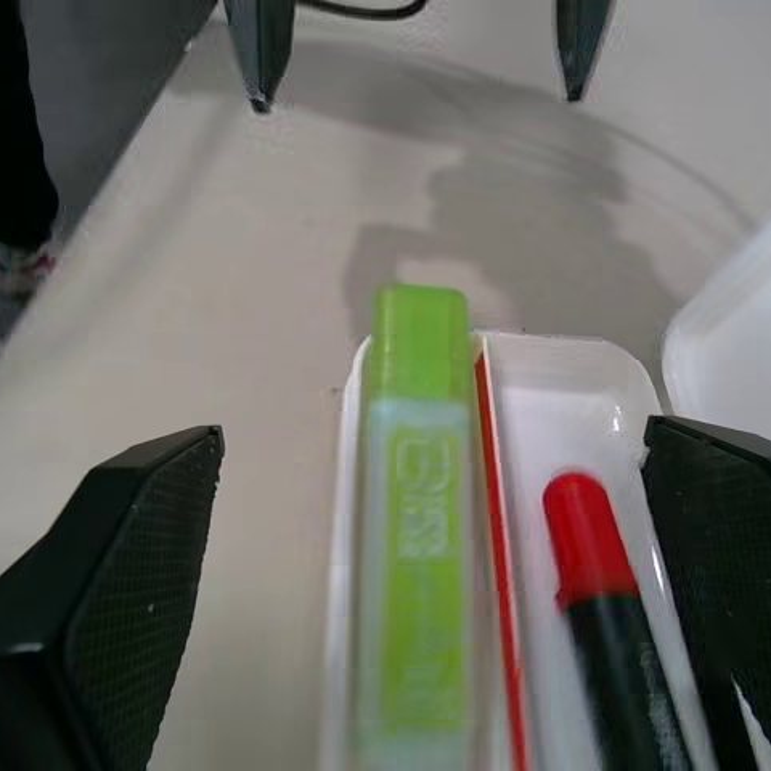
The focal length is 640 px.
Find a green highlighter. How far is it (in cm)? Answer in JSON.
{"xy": [416, 561], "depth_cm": 16.7}
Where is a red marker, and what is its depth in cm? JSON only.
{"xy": [598, 595], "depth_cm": 16.4}
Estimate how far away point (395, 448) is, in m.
0.179
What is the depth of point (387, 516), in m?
0.173
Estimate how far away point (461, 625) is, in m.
0.161
